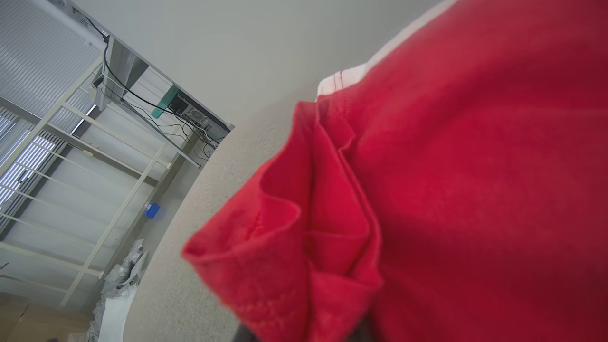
Input: Say which is more distant from the camera: pixel (237,31) or pixel (83,27).
Output: Pixel (83,27)
Input: Estimate the camera's range to pixel (182,26).
Output: 66.1 cm
Input: Tell me the distance from the viewpoint to pixel (97,265).
Output: 167.3 cm
Input: What's the distance from my viewpoint to pixel (146,255)?
Output: 144.7 cm
Input: Is the gap between the camera and pixel (178,133) smaller than 93 cm? Answer yes or no.
Output: No
Input: What is the true 3D distance from pixel (205,48) to pixel (146,255)?
Output: 131.4 cm
Input: Tell me how far into the scene pixel (205,48) sits, measured from the camera.
Output: 70.8 cm
